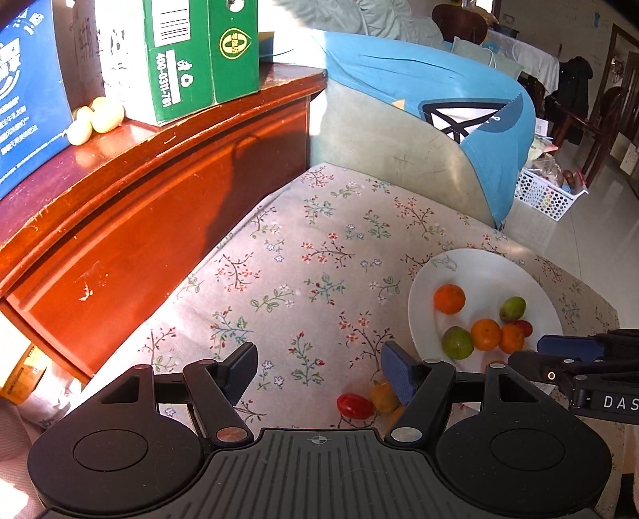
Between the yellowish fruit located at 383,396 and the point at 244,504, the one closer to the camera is the point at 244,504.
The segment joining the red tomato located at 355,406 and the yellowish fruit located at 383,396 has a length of 24 millimetres.
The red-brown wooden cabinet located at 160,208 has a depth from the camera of 247 millimetres.
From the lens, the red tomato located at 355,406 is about 220 millimetres away.
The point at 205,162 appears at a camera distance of 272 millimetres.
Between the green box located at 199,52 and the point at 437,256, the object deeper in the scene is the point at 437,256.
